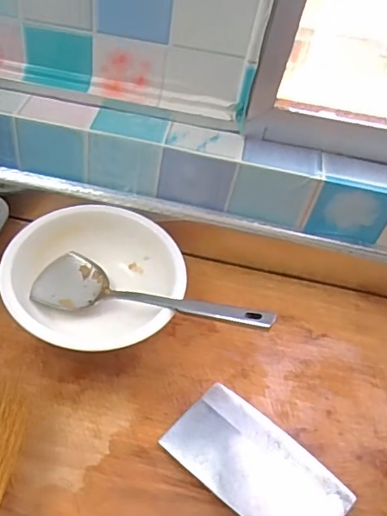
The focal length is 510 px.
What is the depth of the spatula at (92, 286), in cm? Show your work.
Edges: (30, 292), (273, 313)
Real span: about 28.8 cm
Span in pixels = sqrt((273 - 30)^2 + (313 - 292)^2) = 244 px
Depth = focal length * real span / span in pixels = 510 * 28.8 / 244 = 60.2 cm
